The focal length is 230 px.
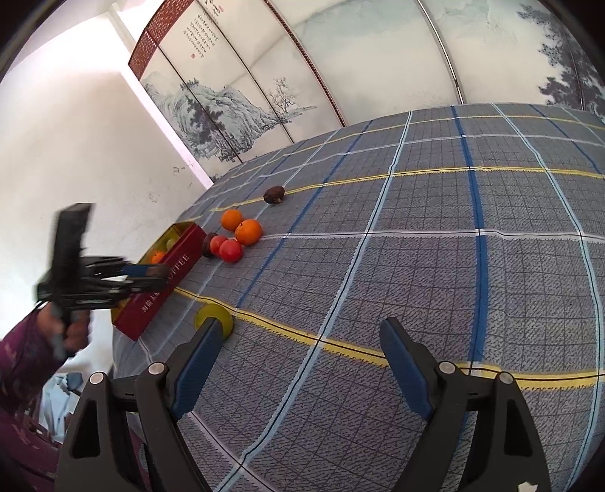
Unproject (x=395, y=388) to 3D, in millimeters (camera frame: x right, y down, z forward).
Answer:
(53, 74, 108)

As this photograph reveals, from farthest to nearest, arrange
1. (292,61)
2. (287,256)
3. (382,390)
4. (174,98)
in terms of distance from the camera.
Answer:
(174,98) → (292,61) → (287,256) → (382,390)

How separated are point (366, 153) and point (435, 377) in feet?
1.193

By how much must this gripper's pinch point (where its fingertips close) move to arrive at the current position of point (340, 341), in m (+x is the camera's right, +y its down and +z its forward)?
(0.026, 0.021, 0.020)

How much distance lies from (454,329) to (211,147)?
1876 millimetres

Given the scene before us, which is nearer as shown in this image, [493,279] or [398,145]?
[493,279]

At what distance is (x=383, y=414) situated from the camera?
0.327 ft

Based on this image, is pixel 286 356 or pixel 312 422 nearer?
pixel 312 422

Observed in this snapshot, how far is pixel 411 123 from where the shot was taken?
0.366m

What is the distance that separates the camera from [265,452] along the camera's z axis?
0.356ft

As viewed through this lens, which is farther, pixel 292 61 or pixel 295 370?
pixel 292 61

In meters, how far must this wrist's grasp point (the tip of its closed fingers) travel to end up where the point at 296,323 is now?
0.052

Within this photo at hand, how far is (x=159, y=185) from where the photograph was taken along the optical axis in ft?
5.362

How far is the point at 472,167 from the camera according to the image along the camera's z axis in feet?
0.644

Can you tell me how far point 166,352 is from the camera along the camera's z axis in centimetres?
22.6

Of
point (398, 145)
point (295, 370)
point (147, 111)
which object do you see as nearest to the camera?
point (295, 370)

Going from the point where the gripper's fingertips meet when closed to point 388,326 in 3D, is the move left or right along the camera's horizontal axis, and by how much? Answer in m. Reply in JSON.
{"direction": "right", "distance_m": 0.039}

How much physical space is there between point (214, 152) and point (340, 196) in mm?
1673

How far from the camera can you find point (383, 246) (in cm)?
18.9

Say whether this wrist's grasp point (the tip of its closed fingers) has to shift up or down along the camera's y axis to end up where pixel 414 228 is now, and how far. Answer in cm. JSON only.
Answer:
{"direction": "up", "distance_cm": 6.1}

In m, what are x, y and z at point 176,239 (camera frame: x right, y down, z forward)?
(-0.269, -0.038, 0.454)

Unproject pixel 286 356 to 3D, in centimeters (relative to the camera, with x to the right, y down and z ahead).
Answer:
(-1.0, 7.3, 16.0)

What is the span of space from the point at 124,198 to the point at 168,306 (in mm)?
1697

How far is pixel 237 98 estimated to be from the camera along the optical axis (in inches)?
44.85

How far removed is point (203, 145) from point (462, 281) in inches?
75.64

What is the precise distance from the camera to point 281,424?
0.122 m

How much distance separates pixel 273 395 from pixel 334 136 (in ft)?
1.801
